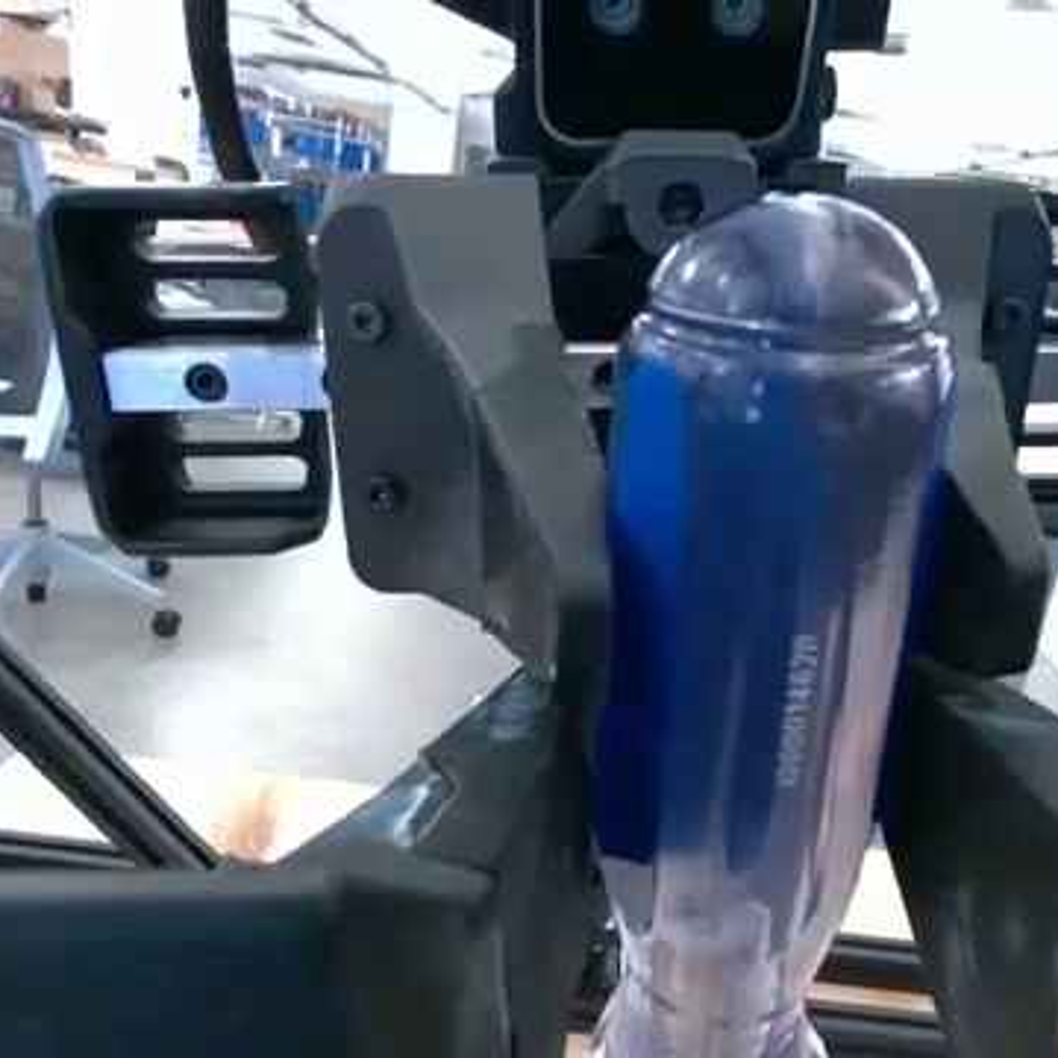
Q: How long does the dome at <794, 280> measure from end to end?
A: 0.021 metres end to end.
Q: The dome at <794, 280> is how far from the camera?
A: It's roughly 0.072 metres from the lens.
